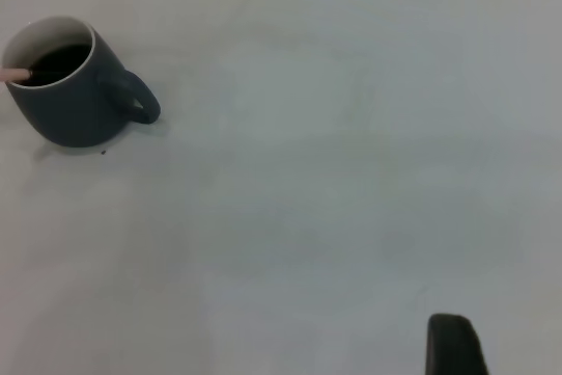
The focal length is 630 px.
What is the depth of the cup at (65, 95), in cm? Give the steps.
Actual size ≈ 9.2 cm
Endpoints: (33, 126), (112, 52)
Size in pixels = sqrt((112 - 33)^2 + (126 - 52)^2) = 108 px
Distance from the camera = focal length * actual size / size in pixels = 630 * 9.2 / 108 = 53.7 cm
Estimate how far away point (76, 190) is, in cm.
54.0
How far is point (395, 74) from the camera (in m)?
0.586
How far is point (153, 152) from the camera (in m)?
0.556
